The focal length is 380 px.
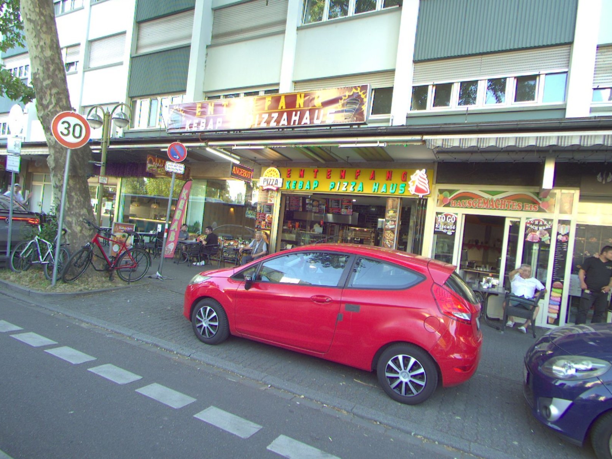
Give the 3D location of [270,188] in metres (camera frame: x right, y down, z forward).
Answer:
(-1.07, -1.18, 11.32)

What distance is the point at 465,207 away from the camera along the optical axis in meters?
9.01

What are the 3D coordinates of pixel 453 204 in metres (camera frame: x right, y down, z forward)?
(3.48, -0.56, 9.12)

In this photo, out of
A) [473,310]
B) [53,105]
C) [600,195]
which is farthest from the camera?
[600,195]

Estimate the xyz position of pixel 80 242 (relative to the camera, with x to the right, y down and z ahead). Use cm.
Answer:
(-434, 24, 706)

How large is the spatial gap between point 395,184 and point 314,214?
5.89 m

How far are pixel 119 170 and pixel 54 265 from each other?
8638mm

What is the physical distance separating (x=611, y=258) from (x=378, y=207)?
905 centimetres

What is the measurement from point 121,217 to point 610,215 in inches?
599

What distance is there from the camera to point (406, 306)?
12.6 feet

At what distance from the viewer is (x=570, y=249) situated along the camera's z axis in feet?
26.4

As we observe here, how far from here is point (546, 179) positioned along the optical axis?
23.3 feet

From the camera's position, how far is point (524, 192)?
27.9 feet

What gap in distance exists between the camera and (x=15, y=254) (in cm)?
727

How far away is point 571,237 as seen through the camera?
807 cm

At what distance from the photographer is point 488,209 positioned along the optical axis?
8.77 metres

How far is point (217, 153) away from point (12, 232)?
17.4 ft

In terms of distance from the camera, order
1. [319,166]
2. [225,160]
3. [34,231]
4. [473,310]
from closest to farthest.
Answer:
1. [473,310]
2. [34,231]
3. [319,166]
4. [225,160]

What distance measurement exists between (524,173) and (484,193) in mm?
845

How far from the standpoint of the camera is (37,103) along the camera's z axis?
251 inches

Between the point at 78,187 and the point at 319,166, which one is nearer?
the point at 78,187

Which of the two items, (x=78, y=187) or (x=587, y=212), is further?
(x=587, y=212)
